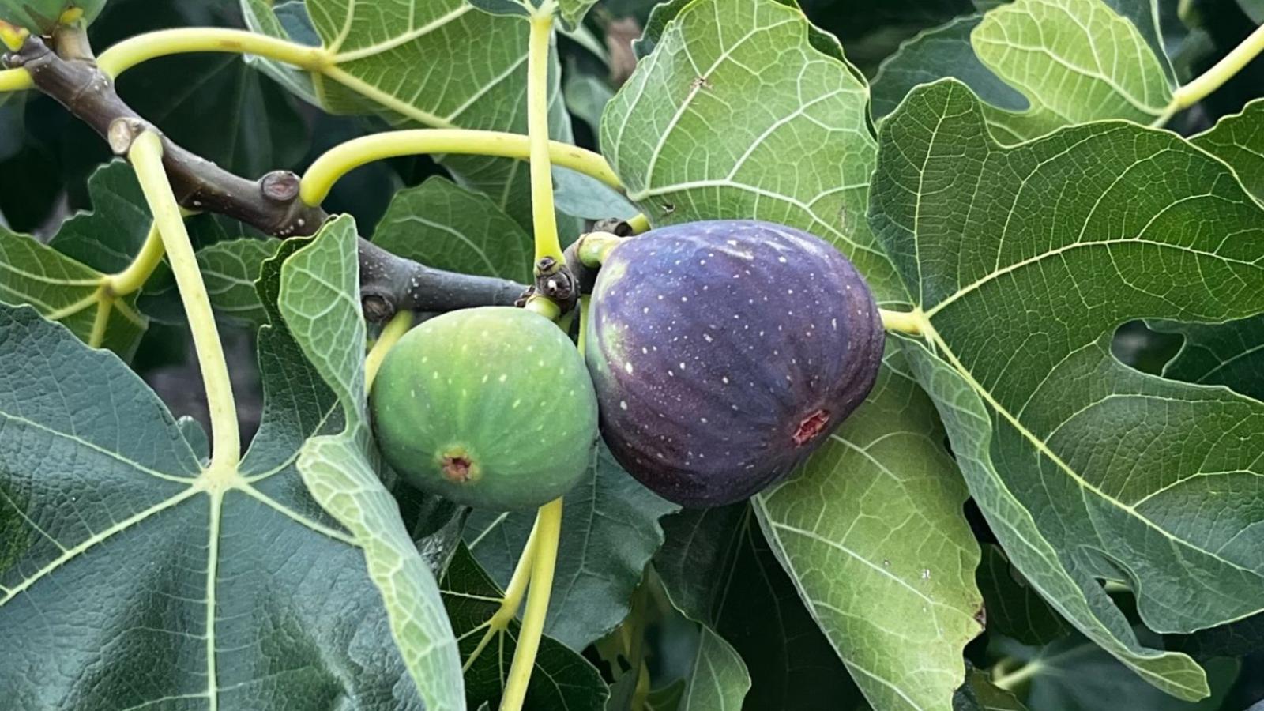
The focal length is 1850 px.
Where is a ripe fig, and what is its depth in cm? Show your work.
Pixel: (726, 355)
Endpoints: (602, 435), (855, 271)
Apparent size = sqrt((855 - 602)**2 + (435 - 271)**2) = 302 px
Real size ~ 5.0 cm
Depth = focal length * real size / apparent size = 1850 * 5.0 / 302 = 30.6 cm
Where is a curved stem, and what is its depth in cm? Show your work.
Pixel: (191, 300)
Endpoints: (143, 133), (234, 475)
Apparent size = sqrt((234 - 143)**2 + (475 - 133)**2) = 354 px
Real size ~ 6.1 cm
Depth = focal length * real size / apparent size = 1850 * 6.1 / 354 = 31.9 cm
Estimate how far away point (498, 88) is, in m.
0.431
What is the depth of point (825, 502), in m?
0.342
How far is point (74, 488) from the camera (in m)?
0.317
